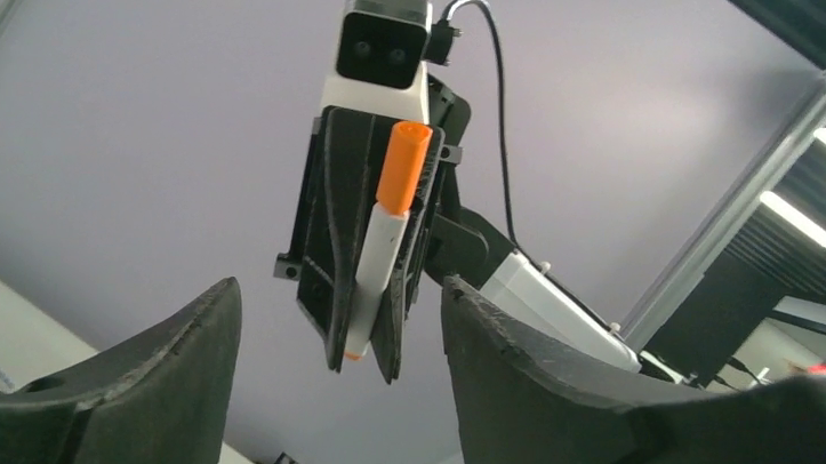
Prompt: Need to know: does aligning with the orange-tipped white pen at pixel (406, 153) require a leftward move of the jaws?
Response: No

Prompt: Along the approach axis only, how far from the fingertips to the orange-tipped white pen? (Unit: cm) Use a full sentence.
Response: In the pointing direction, the distance still to close between the jaws and the orange-tipped white pen is 3.5 cm.

